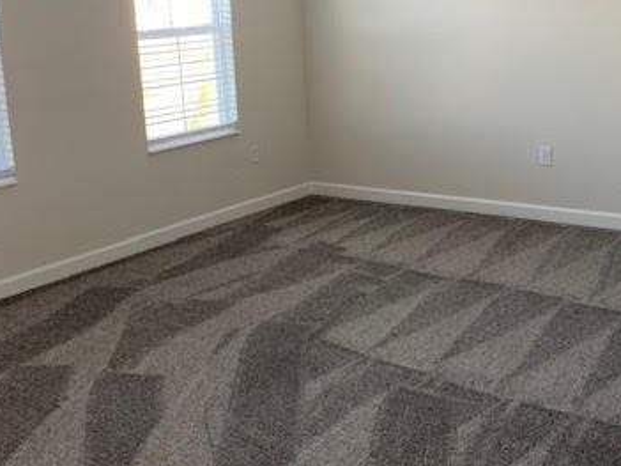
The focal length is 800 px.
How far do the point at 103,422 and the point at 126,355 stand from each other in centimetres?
57

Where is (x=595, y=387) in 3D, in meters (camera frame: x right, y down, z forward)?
(1.04, 0.56, 3.04)

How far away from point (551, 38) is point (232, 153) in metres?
2.15

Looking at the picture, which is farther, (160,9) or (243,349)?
(160,9)

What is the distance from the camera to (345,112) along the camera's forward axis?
5.80 meters

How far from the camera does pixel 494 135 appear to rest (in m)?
5.16

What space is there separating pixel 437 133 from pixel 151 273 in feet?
7.14

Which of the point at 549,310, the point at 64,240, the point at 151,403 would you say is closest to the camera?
the point at 151,403

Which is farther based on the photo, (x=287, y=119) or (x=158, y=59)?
(x=287, y=119)

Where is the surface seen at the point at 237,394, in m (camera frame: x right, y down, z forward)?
(-0.28, 0.61, 3.08)

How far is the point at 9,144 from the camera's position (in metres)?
4.09

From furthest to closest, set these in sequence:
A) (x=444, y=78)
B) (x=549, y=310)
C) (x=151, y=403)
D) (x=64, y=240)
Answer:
(x=444, y=78) → (x=64, y=240) → (x=549, y=310) → (x=151, y=403)

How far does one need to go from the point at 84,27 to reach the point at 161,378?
83.7 inches

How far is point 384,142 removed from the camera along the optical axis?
223 inches

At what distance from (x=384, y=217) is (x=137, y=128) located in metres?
1.75

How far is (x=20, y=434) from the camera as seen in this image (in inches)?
112

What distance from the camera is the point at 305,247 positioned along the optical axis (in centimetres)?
482

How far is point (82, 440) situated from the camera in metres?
2.79

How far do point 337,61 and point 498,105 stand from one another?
126 centimetres

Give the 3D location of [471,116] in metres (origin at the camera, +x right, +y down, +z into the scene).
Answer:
(1.04, -0.76, 5.22)

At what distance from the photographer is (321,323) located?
146 inches

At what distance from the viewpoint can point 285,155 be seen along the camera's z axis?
5.85 meters

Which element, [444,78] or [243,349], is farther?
[444,78]
